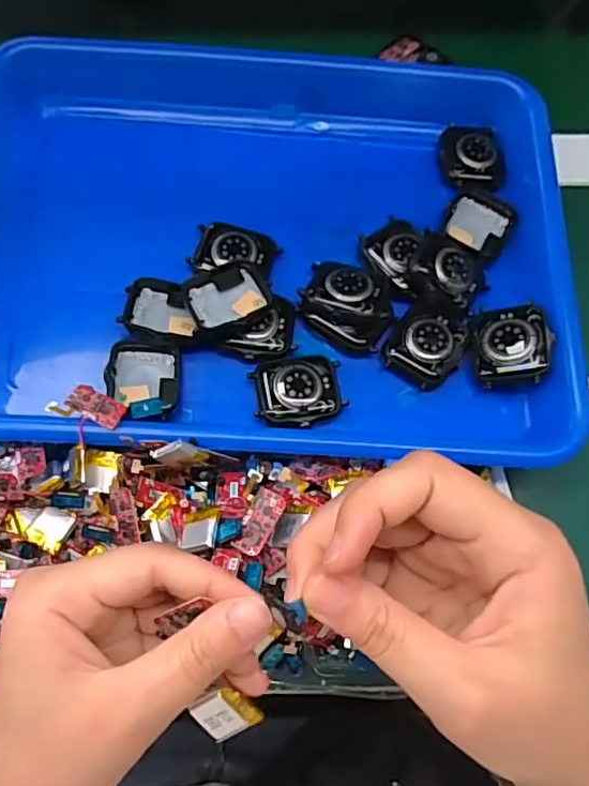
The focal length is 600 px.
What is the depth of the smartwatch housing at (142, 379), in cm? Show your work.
Endpoints: (142, 341), (142, 420)
Physical span ≈ 4.0 cm
Apparent span = 420 − 341 = 79 px
Depth = focal length × physical span / apparent span = 600 × 4.0 / 79 = 30.4 cm
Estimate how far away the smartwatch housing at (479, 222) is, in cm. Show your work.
Endpoints: (449, 204), (507, 241)
Physical span ≈ 3.9 cm
Apparent span = √((507 − 449)² + (241 − 204)²) = 69 px
Depth = focal length × physical span / apparent span = 600 × 3.9 / 69 = 33.9 cm
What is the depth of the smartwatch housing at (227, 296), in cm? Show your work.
Endpoints: (190, 315), (262, 279)
Physical span ≈ 4.2 cm
Apparent span = √((262 − 190)² + (315 − 279)²) = 80 px
Depth = focal length × physical span / apparent span = 600 × 4.2 / 80 = 31.5 cm
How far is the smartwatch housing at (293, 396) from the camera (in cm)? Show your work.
Endpoints: (257, 403), (346, 403)
Physical span ≈ 4.5 cm
Apparent span = 346 − 257 = 89 px
Depth = focal length × physical span / apparent span = 600 × 4.5 / 89 = 30.3 cm
